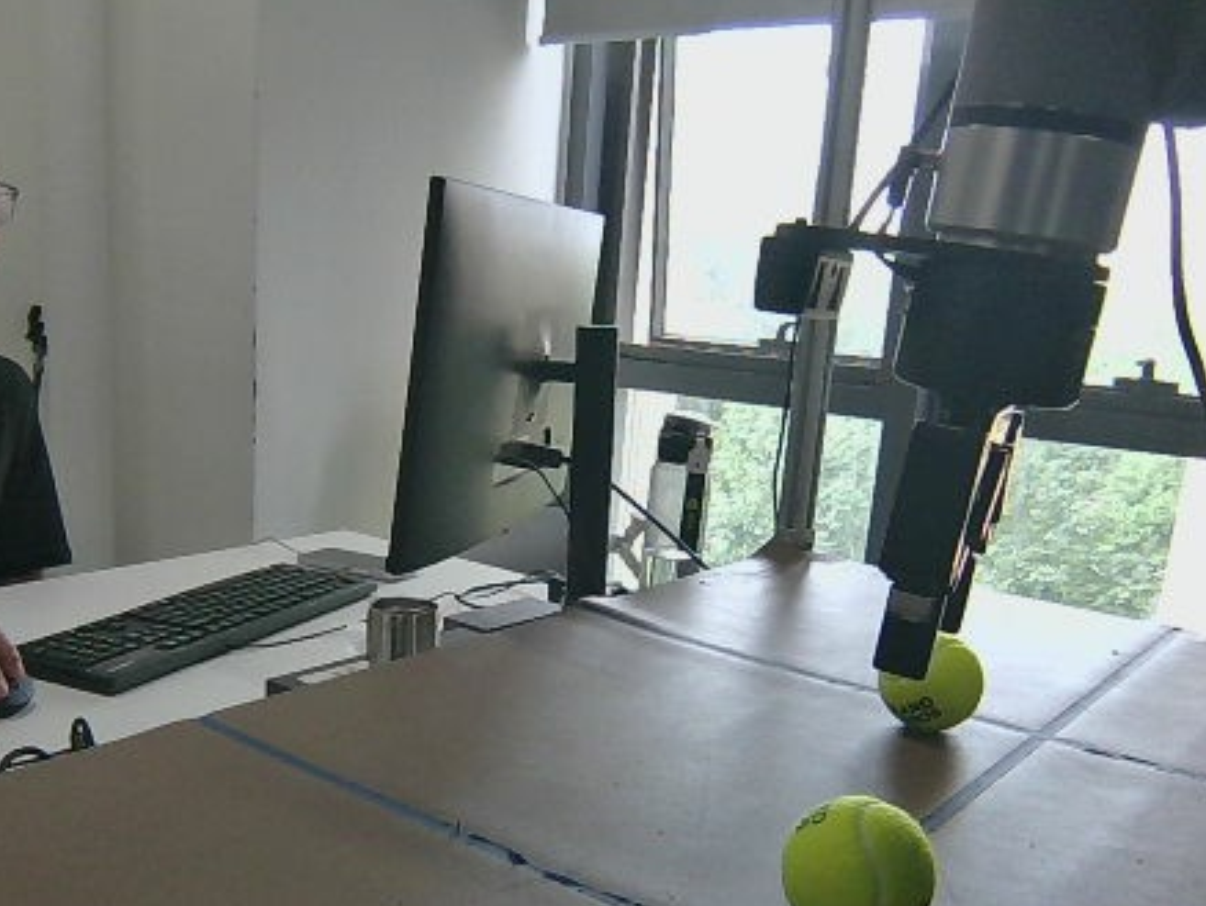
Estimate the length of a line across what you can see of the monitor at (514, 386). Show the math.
Physical size ≈ 31.7 cm
Edge pixels: (497, 537), (536, 198)
Size in pixels = √((536 - 497)² + (537 - 198)²) = 341 px
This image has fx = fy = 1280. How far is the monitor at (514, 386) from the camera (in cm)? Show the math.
Distance = focal length × physical size / size in pixels = 1280 × 31.7 / 341 = 119.0 cm
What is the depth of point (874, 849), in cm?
54.9
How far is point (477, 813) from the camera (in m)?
0.695
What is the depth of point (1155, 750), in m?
0.855
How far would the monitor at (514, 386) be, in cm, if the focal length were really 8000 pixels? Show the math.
Distance = focal length × physical size / size in pixels = 8000 × 31.7 / 341 = 743.7 cm
